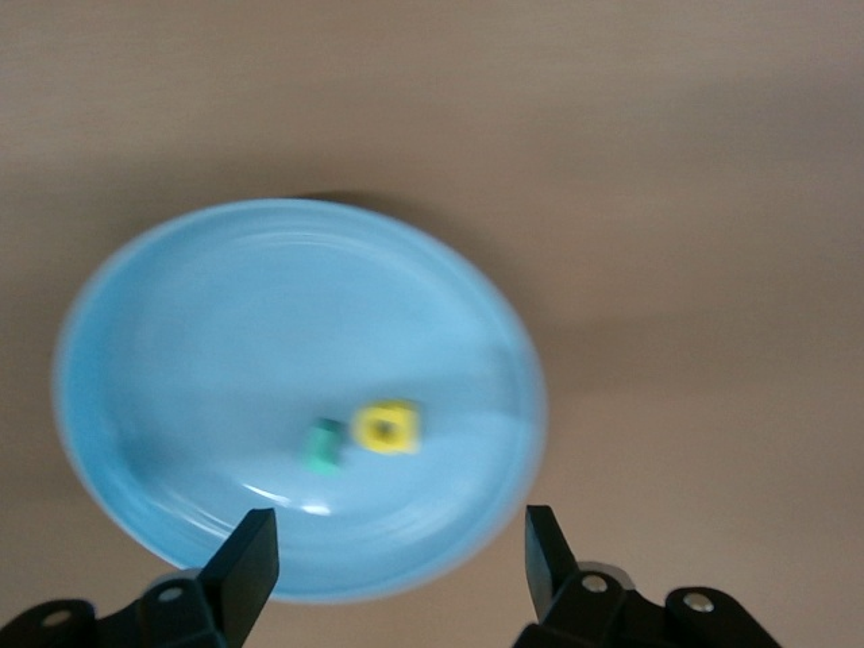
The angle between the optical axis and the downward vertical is 22°.
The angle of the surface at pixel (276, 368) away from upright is 89°.
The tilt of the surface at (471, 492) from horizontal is 31°.
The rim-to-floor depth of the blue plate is 2.0 cm.
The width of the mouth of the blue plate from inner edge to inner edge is 19.0 cm.
